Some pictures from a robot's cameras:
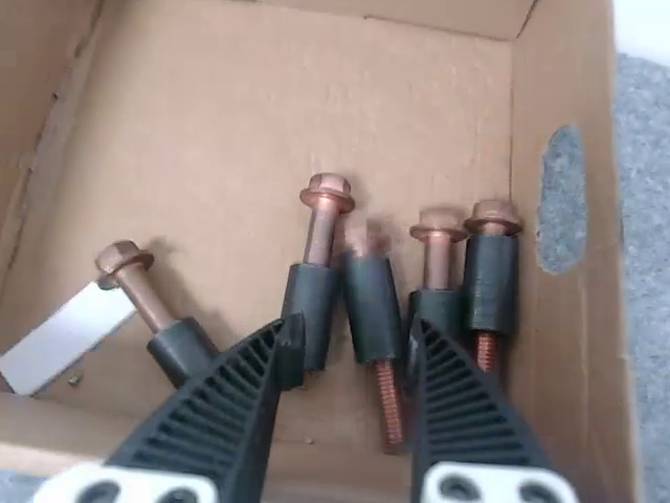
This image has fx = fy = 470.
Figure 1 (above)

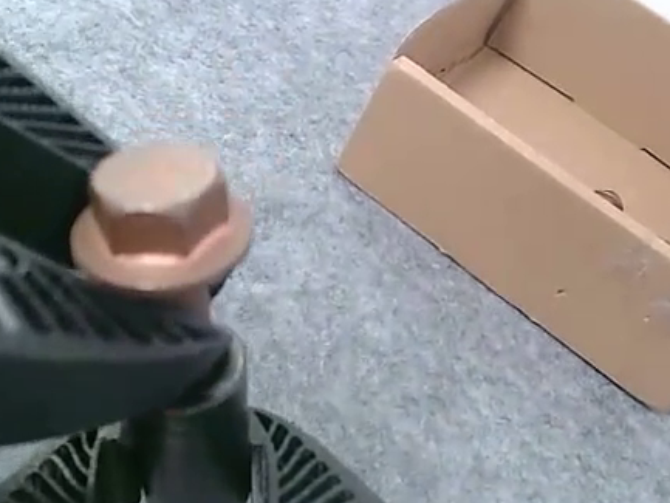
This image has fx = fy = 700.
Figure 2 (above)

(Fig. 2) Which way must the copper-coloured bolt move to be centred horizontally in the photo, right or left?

right

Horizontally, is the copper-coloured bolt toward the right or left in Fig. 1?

right

